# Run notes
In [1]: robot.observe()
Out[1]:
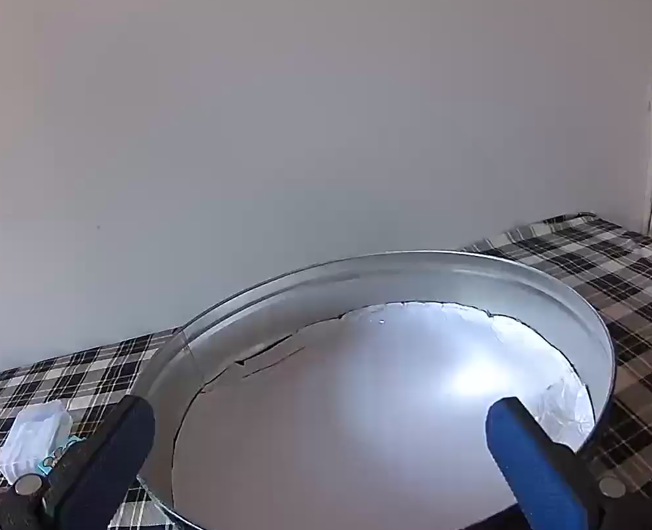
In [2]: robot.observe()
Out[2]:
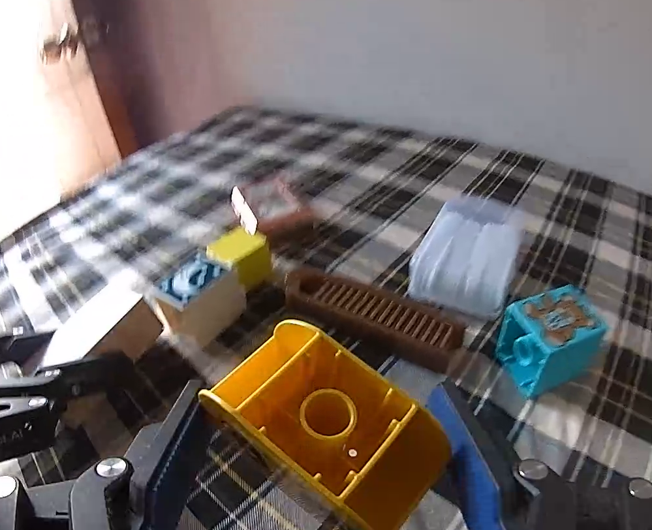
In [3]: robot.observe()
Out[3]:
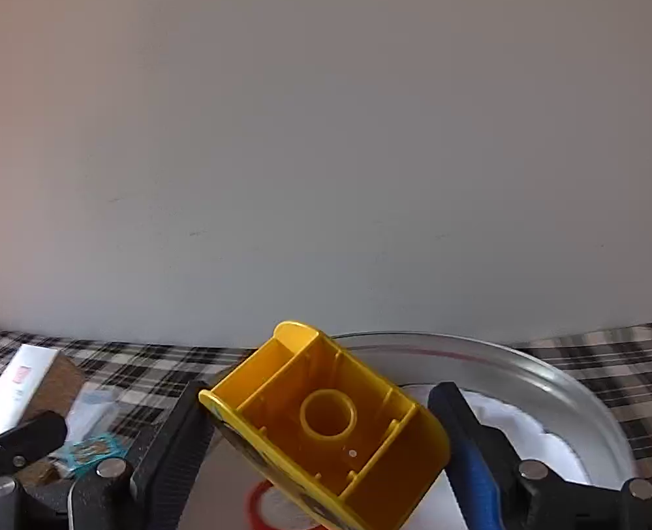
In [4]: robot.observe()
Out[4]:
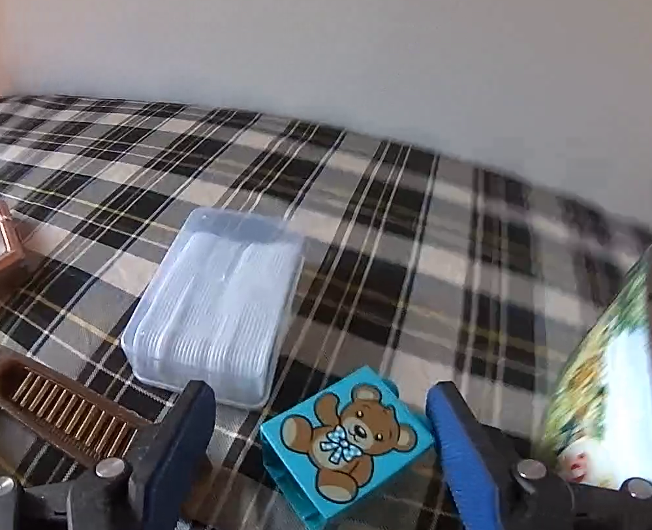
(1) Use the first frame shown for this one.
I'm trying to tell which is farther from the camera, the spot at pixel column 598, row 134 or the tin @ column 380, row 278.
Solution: spot at pixel column 598, row 134
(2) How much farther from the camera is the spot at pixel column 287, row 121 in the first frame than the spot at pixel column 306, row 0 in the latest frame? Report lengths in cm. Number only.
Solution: 15
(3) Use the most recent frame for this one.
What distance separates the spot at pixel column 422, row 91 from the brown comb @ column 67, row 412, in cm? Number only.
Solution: 27
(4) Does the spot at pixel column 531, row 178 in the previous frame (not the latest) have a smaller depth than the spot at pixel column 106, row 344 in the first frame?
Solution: Yes
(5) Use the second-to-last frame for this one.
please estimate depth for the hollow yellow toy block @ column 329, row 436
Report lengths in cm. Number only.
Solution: 9
